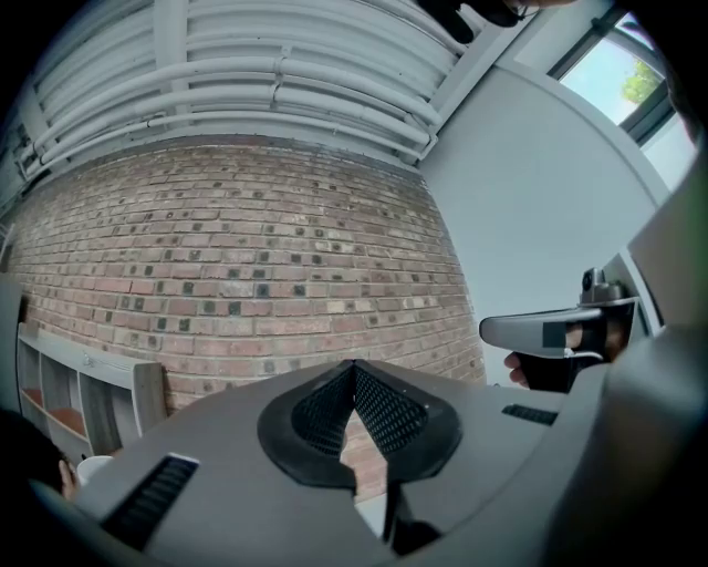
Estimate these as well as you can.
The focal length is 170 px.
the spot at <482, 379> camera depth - 696mm
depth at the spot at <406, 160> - 1212mm
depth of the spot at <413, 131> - 799mm
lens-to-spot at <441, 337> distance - 682mm
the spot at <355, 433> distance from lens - 425mm
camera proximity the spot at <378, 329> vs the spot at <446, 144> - the spot at <378, 329>
